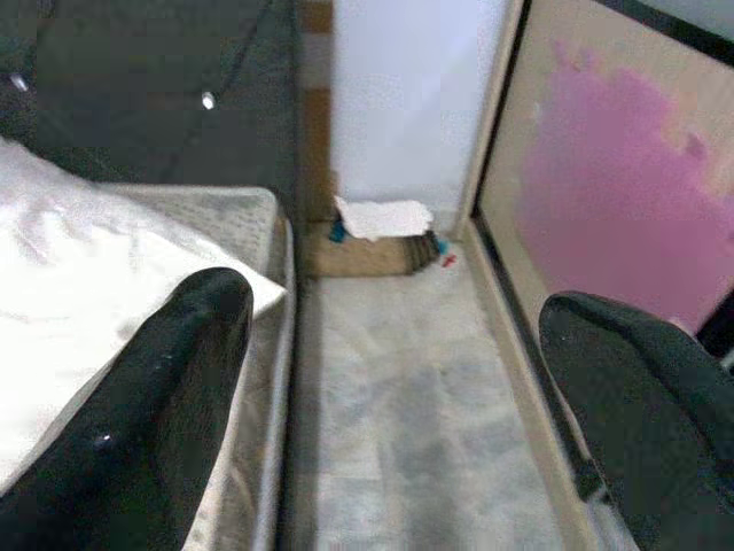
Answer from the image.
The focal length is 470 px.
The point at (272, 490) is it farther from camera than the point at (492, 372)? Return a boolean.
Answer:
false
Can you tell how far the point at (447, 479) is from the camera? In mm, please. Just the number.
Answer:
847
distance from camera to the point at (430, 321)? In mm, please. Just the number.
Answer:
1114
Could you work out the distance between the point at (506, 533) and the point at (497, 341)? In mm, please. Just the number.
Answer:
403
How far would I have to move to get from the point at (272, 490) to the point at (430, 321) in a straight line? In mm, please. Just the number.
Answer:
650
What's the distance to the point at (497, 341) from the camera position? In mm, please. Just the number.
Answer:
1069
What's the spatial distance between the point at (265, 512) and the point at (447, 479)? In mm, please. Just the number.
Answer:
444
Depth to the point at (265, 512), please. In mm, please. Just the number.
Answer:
500
